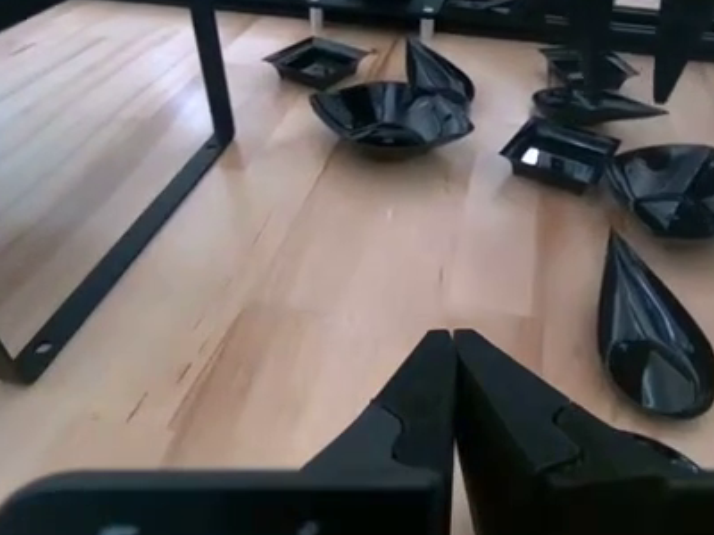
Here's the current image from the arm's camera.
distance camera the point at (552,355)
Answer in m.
0.254 m
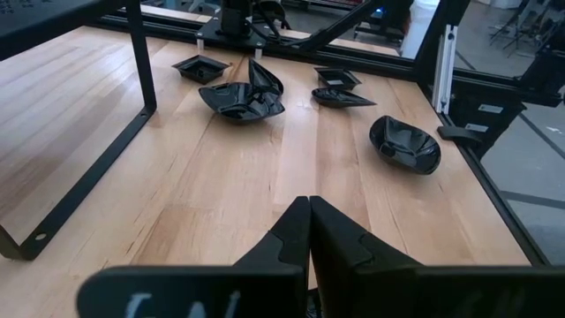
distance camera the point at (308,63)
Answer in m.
0.546 m
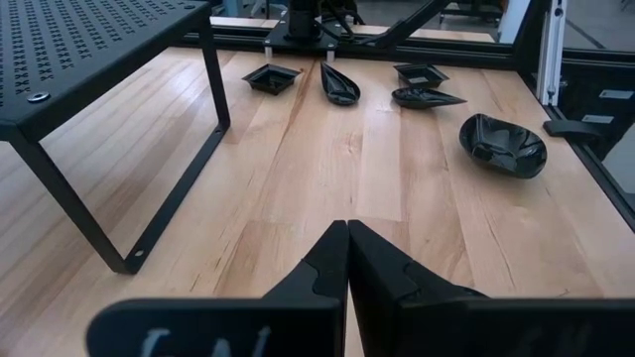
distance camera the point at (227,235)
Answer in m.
0.272 m
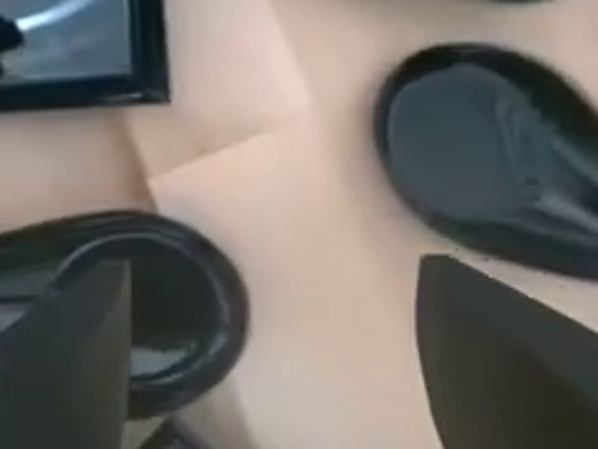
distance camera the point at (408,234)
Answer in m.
0.211 m
